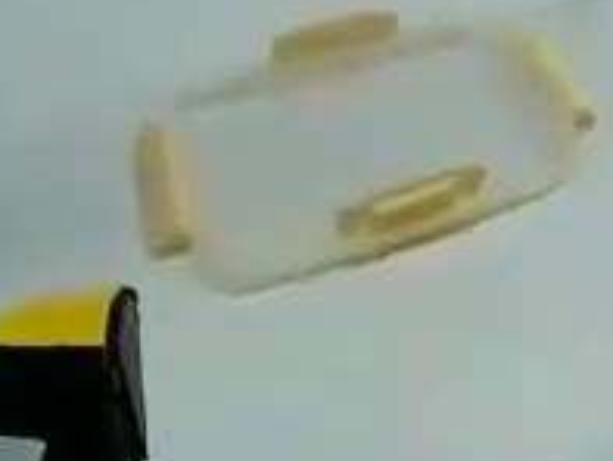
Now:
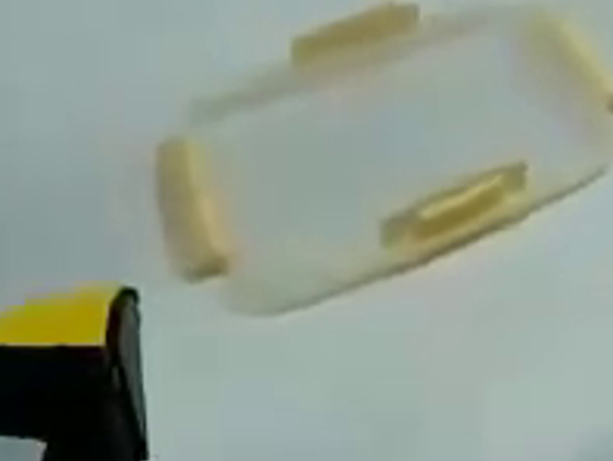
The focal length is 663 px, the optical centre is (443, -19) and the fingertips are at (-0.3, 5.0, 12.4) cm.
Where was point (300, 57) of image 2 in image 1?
[279, 57]
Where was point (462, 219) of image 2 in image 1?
[415, 217]
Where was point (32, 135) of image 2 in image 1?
[24, 118]
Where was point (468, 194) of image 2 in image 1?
[420, 193]
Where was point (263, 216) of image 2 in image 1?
[231, 203]
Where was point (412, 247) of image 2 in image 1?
[368, 240]
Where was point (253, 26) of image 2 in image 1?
[239, 25]
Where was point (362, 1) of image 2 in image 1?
[341, 7]
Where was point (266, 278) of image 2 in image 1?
[230, 261]
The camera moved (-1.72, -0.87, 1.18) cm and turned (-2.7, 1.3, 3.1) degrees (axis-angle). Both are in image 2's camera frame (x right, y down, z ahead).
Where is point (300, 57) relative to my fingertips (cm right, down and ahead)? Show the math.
In image 1: (279, 57)
Lens distortion: small
Without the rotation = (279, 57) rotated by (2.7, -1.3, -3.1) degrees = (267, 35)
Shift in x = 267 − 300 = -33 px
Pixels from centre = 267 − 443 = -176 px
Depth = (focal length × move right − pixels from centre × move ahead) ÷ shift = (663 × (-1.72) − (-176) × 1.18) ÷ (-33) = (-1140.36 − (-207.68)) ÷ (-33) = -932.68 ÷ (-33) = 28.3 cm
Right of the camera = (x − centre x) × depth ÷ focal length = (300 − 443) × 28.3 ÷ 663 = -6.1 cm
Down from the camera = (y − centre y) × depth ÷ focal length = (57 − (-19)) × 28.3 ÷ 663 = 3.2 cm
From the fingertips = (right, down, depth) − fingertips = (-6.1, 3.2, 28.3) − (-0.3, 5.0, 12.4) = (-5.8, -1.8, 15.9) cm
Between the fingers? no
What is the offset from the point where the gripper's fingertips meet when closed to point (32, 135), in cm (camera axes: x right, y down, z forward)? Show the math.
In image 1: (24, 118)
Lens distortion: too large to triangulate
Depth ≈ 26.5 cm
Right of the camera ≈ -19.5 cm
Down from the camera ≈ 7.3 cm
From the fingertips = (right, down, depth) − fingertips = (-19.5, 7.3, 26.5) − (-0.3, 5.0, 12.4) = (-19.2, 2.3, 14.1) cm
Between the fingers? no
